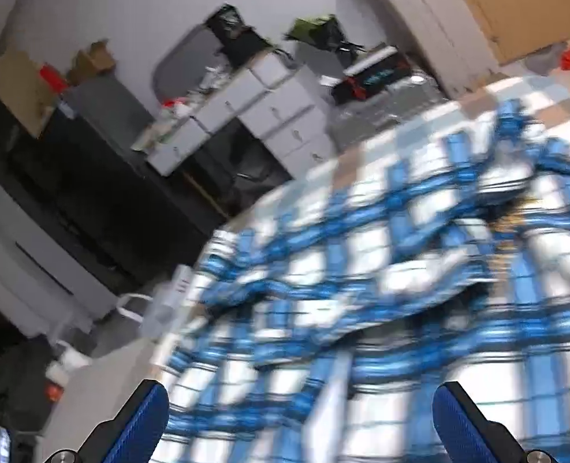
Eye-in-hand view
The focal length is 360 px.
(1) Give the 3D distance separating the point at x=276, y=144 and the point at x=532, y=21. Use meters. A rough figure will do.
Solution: Around 1.64m.
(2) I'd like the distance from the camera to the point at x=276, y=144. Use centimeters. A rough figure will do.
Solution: 175cm.
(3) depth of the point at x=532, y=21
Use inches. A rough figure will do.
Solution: Roughly 54in.
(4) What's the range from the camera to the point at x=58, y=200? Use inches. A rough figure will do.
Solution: I'd say 88in.
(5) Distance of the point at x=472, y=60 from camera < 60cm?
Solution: No
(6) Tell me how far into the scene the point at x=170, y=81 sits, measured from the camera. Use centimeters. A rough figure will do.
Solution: 201cm from the camera.
